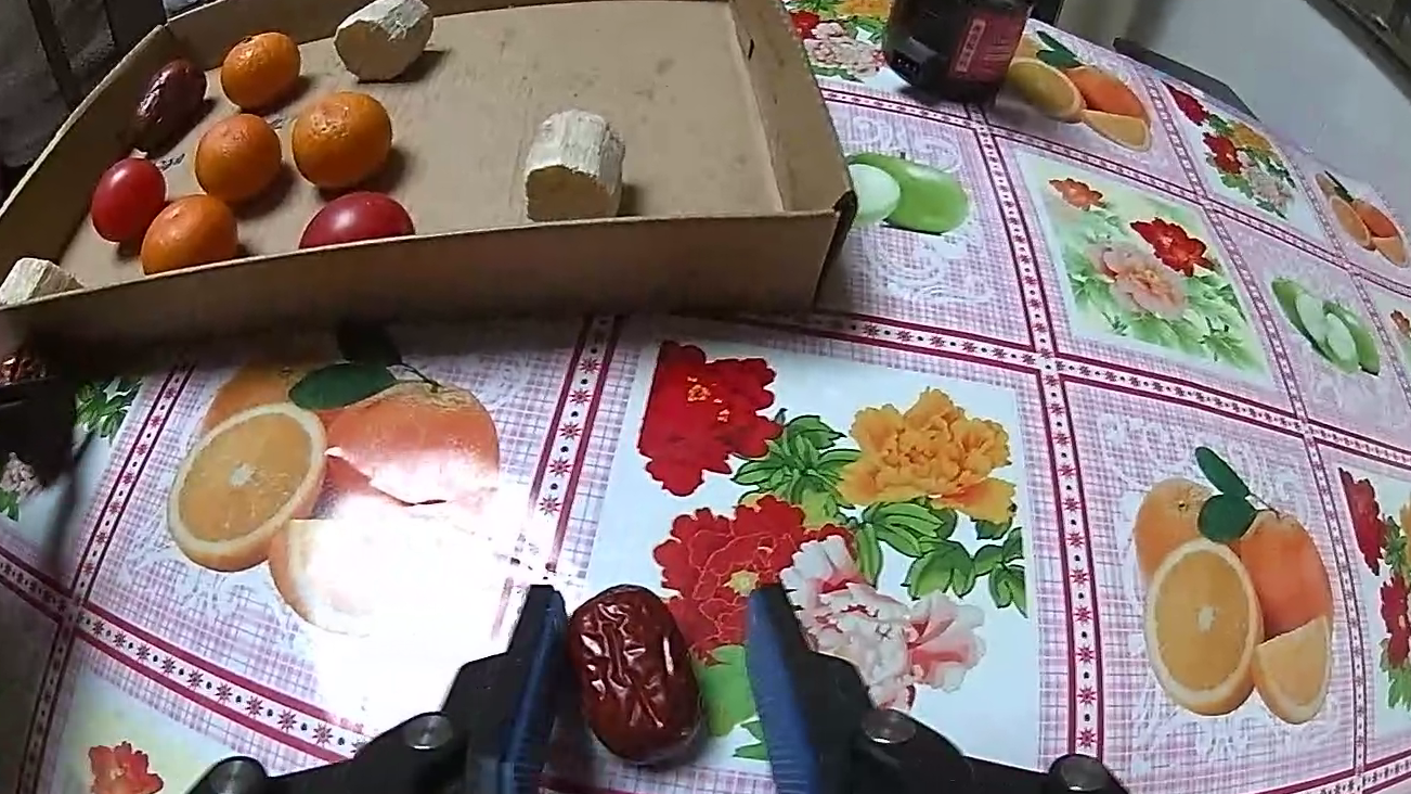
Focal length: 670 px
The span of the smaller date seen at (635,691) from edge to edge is 20 millimetres.
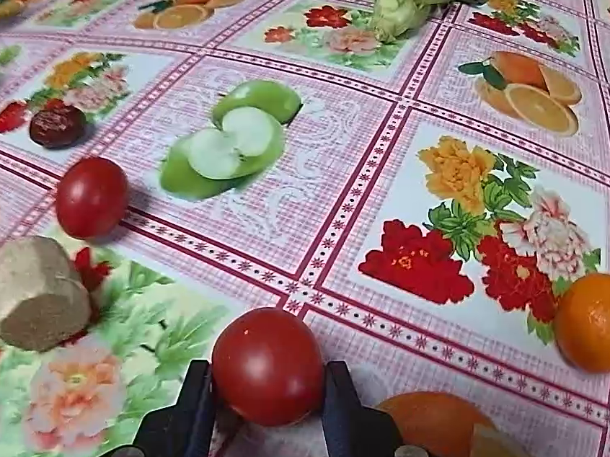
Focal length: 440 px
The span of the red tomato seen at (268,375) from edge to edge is 29 millimetres.
